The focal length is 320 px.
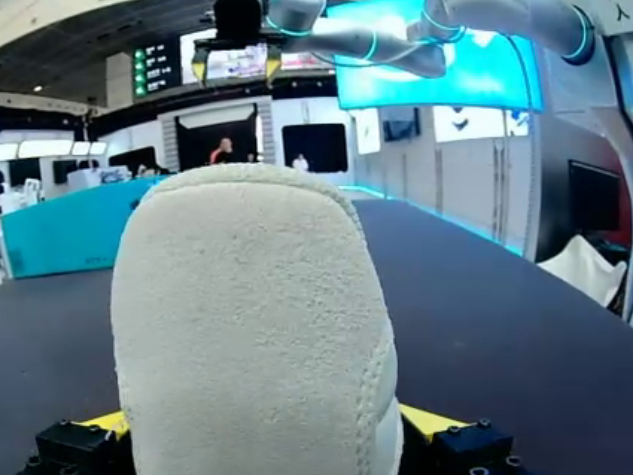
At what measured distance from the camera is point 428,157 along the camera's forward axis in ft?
15.618

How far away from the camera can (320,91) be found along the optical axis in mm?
6151

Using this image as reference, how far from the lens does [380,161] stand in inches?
240.44

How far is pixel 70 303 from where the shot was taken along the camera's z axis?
0.986 ft

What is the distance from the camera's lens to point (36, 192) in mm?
4221

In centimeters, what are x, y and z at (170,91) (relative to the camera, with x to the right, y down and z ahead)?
(-285.0, -315.4, 554.1)

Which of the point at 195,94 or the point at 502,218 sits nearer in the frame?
the point at 502,218

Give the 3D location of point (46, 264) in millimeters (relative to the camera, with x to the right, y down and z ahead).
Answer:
(-489, 27, 421)

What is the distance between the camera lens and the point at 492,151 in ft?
11.145

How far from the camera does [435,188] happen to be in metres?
4.689

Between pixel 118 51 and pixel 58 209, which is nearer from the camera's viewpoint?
pixel 58 209

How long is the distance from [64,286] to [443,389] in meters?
0.503

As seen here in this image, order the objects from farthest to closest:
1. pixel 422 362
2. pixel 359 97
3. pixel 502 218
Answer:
pixel 502 218
pixel 359 97
pixel 422 362

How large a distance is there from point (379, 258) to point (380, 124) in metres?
5.869

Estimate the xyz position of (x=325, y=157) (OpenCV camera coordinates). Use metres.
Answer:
(0.211, -1.681, 6.443)

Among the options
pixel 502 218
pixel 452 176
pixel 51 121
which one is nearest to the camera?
pixel 502 218

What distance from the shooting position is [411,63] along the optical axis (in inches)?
27.29

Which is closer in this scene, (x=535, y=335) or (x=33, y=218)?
(x=535, y=335)

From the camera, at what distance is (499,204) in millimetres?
3386

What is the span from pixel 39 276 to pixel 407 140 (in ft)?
17.997

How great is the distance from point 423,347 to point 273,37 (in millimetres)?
451

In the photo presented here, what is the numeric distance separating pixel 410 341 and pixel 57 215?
0.554m

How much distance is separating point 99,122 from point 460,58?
709.7cm
